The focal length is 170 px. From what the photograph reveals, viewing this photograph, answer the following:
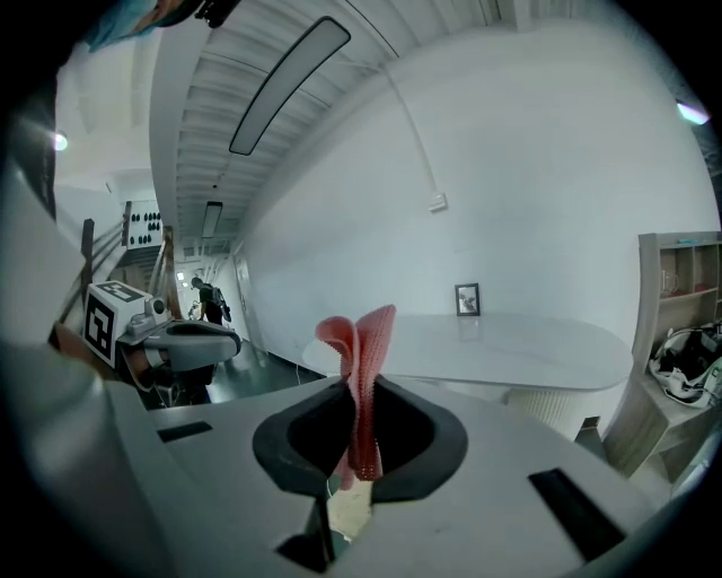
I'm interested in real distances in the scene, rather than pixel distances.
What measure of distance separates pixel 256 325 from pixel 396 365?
122.48 inches

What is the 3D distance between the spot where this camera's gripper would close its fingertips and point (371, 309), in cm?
102.0

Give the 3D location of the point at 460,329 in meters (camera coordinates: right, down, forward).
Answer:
(0.387, 0.163, 0.621)

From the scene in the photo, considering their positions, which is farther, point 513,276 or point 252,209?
point 252,209

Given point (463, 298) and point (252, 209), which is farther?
point (252, 209)

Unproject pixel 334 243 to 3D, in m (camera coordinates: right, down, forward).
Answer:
(-0.229, -0.341, 1.238)

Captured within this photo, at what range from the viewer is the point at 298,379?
1.773 metres

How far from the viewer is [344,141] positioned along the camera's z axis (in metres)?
1.033

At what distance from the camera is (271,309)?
2165 millimetres

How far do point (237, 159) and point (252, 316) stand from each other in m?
2.581

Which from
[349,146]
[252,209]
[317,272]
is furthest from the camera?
[252,209]

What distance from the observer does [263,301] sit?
7.631ft

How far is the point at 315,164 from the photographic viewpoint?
124.7 centimetres

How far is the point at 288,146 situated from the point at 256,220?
1.153 m

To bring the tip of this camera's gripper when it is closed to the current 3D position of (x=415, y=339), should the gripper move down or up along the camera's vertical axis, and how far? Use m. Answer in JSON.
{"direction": "down", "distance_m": 0.145}

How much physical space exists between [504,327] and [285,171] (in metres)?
2.236

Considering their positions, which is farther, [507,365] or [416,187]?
[416,187]

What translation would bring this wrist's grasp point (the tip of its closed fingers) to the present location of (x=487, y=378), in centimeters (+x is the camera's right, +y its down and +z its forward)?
(28.9, 15.4, 20.5)

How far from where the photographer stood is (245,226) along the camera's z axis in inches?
97.88

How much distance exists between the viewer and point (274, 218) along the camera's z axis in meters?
1.778

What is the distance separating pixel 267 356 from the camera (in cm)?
257.2

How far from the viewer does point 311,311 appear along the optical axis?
61.10 inches

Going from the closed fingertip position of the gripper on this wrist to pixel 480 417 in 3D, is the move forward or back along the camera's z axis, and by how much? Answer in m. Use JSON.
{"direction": "back", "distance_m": 0.053}

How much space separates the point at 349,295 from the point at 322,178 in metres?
0.974

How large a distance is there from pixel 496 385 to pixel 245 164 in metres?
2.672

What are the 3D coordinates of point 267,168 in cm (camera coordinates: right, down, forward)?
(-122.7, -151.8, 171.0)

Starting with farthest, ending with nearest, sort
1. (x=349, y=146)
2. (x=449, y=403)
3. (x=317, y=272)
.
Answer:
(x=317, y=272)
(x=349, y=146)
(x=449, y=403)
